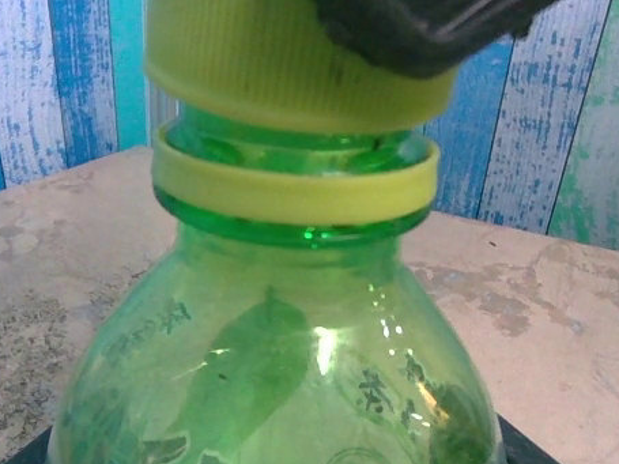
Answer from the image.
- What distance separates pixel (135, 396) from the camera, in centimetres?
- about 6.0 centimetres
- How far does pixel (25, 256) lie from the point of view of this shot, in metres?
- about 0.443 metres
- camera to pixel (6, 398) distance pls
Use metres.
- about 0.293 metres
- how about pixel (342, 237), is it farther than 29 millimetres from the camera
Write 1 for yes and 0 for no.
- 1
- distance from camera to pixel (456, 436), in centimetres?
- about 6.7 centimetres
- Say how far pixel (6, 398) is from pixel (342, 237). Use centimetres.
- about 30.7 centimetres
